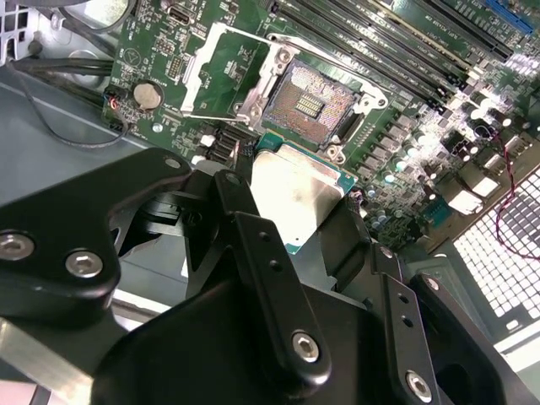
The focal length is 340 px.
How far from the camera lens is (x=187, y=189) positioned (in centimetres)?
10.9

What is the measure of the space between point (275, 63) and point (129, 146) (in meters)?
0.13

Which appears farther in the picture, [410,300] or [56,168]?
[56,168]

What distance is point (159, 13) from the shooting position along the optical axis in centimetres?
22.4

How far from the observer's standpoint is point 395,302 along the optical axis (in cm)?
9.2

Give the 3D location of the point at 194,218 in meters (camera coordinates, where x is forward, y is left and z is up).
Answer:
(0.111, 0.025, -0.006)

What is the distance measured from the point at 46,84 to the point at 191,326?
0.942 feet

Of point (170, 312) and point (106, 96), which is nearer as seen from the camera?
point (170, 312)

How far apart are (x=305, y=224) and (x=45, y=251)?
0.370ft

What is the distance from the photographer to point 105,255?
0.07 m

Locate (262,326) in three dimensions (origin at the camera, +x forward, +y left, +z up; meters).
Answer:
(0.066, 0.001, -0.025)

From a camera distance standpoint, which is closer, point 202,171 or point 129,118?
point 202,171

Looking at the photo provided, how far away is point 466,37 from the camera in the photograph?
0.730 feet

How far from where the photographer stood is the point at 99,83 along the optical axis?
0.885 ft

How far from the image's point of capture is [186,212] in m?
0.11

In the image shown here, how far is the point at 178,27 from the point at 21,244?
0.21 m

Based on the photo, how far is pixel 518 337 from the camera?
0.20 meters

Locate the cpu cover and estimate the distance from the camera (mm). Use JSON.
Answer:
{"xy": [192, 76], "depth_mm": 202}
